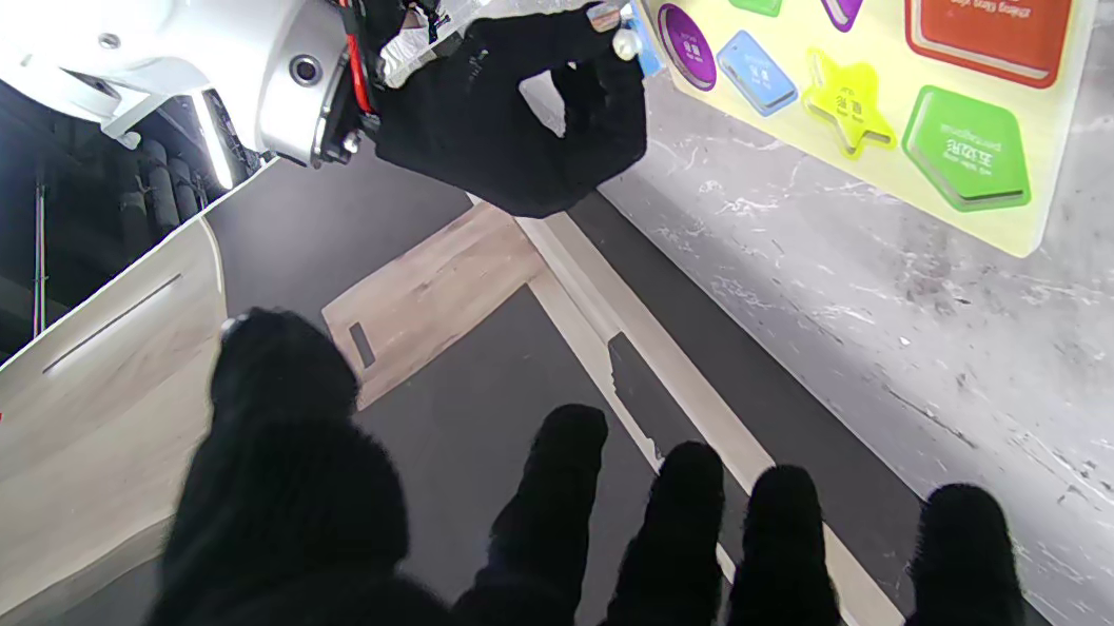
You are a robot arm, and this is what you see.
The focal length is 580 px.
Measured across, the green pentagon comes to 4.4 cm.
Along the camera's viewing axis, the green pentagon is 19.4 cm out.
